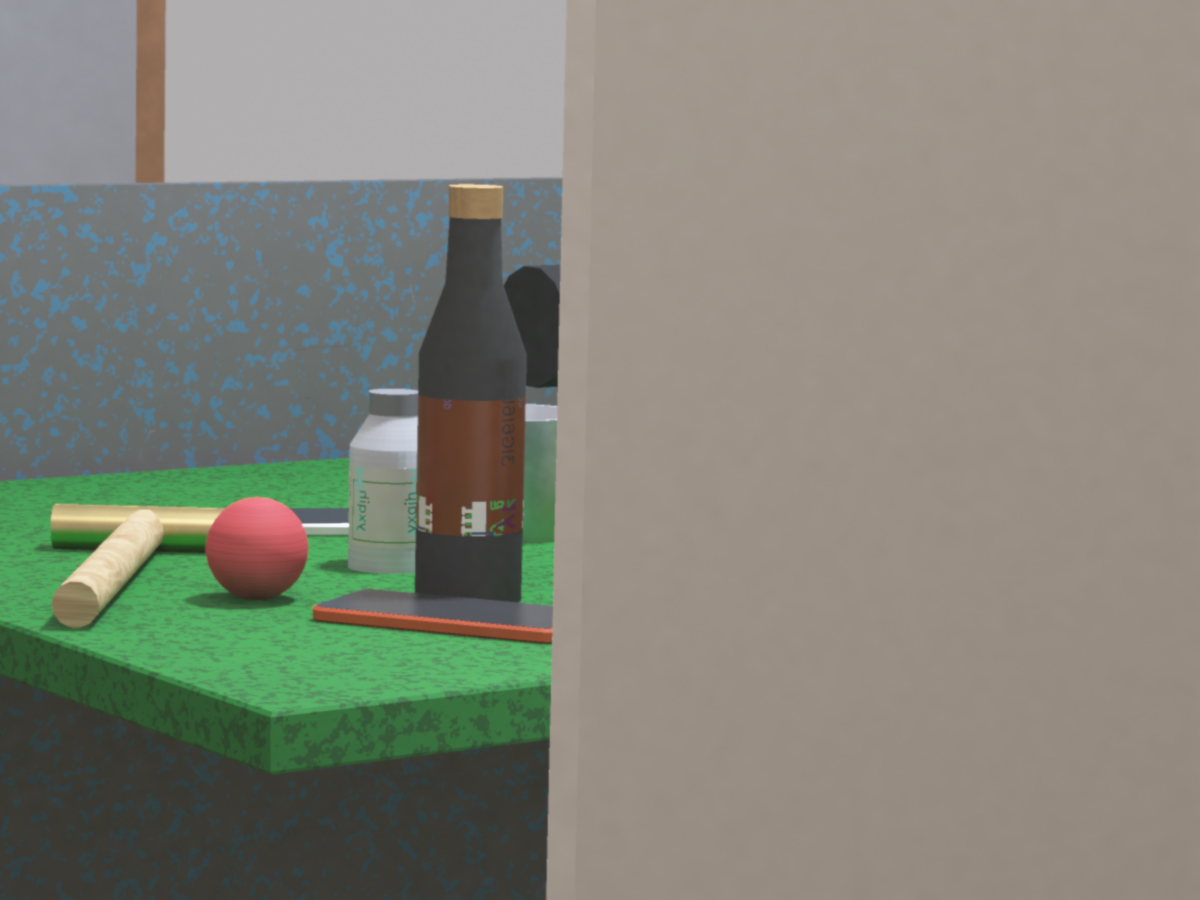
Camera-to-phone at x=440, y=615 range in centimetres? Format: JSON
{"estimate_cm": 190}
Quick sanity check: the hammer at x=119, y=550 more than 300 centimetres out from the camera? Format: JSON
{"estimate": false}
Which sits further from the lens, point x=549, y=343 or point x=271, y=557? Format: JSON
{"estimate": "point x=549, y=343"}
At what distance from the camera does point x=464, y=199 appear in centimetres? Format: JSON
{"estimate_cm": 196}
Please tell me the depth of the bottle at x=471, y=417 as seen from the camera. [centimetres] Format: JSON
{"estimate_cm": 196}
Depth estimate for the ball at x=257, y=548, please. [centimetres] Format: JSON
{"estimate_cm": 195}
